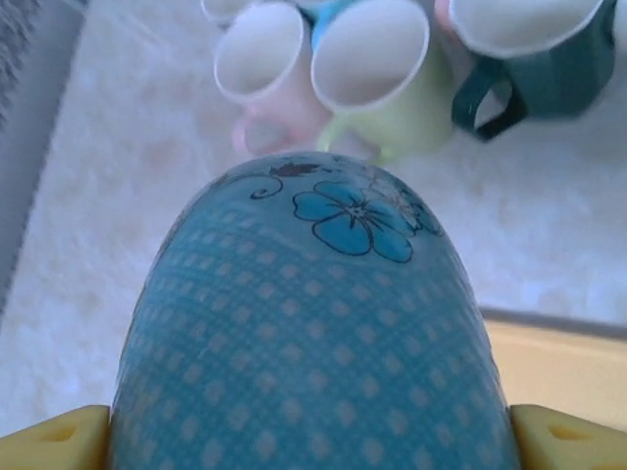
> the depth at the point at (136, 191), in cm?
57.9 centimeters
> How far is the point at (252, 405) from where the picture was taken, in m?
0.068 meters
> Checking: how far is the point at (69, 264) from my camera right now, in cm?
60.4 centimeters
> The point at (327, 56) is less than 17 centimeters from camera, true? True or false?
False
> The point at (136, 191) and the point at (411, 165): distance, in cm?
31.5 centimeters
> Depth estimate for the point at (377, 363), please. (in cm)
7.3 centimeters
